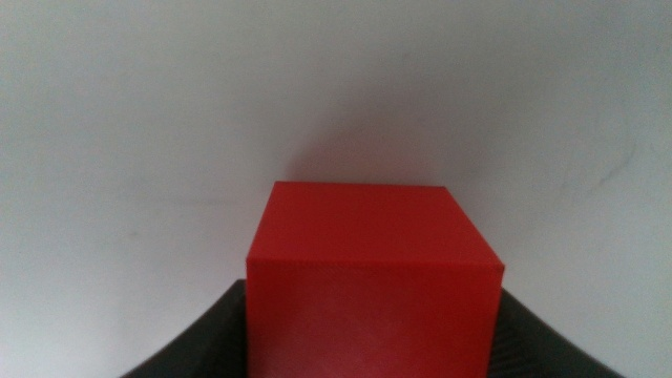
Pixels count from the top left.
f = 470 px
Between point x=61, y=90 and point x=119, y=190, how far is it?
A) 30 mm
B) 67 mm
C) 14 mm
A
So how far away from us is point x=657, y=150 in this picture?
A) 138 mm
B) 259 mm
A
What is the distance between the camera and point x=616, y=227?
A) 146 mm
B) 76 mm
C) 40 mm
D) 21 mm
A
Between point x=105, y=291 and point x=311, y=193, which is at greater depth?
A) point x=105, y=291
B) point x=311, y=193
A
So how far away from us is point x=119, y=190 in this picture?
A) 288 mm
B) 31 mm
C) 137 mm
D) 65 mm
C
Guess how far point x=328, y=110 is from the lens.
A) 633 mm
B) 131 mm
C) 221 mm
D) 374 mm
B
